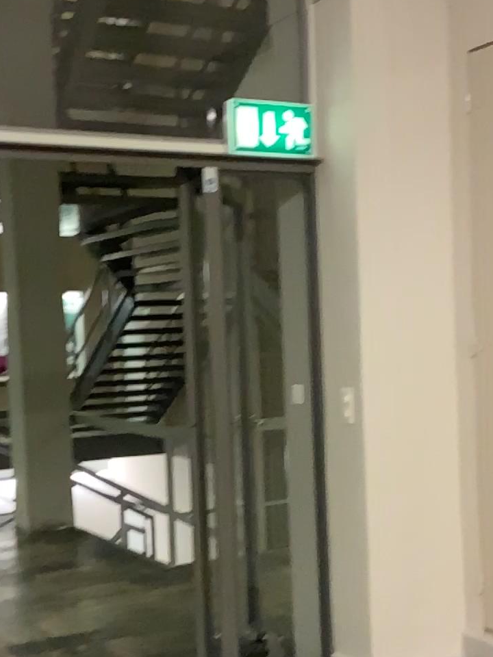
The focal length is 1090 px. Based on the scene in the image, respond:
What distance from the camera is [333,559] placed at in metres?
4.39

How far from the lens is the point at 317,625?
181 inches

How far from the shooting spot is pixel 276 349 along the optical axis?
184 inches

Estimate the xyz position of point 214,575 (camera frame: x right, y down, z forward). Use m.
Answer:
(-0.12, 0.97, 4.28)

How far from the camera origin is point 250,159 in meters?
4.24

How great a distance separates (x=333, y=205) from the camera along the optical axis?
4255mm

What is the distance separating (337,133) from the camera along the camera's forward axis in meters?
4.23

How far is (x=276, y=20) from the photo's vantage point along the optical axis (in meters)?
4.65

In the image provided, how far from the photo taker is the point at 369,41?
13.7 ft

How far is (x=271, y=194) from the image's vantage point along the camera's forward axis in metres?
4.70

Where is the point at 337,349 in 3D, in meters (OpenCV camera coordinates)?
(0.36, 0.08, 4.25)
